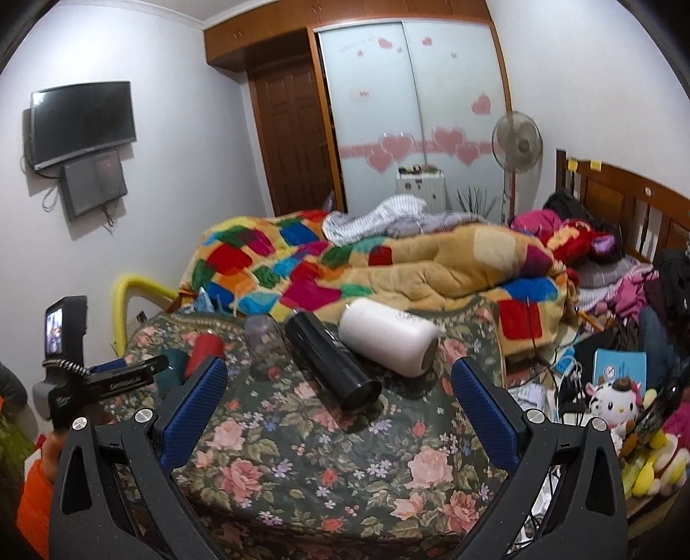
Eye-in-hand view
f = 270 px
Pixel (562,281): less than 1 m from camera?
Yes.
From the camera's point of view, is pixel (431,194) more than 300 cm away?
No.
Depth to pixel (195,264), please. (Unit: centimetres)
95 cm.
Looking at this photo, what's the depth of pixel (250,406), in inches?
14 in.
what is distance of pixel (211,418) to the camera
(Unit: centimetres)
35 cm.
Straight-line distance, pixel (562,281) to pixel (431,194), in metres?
1.33 m.
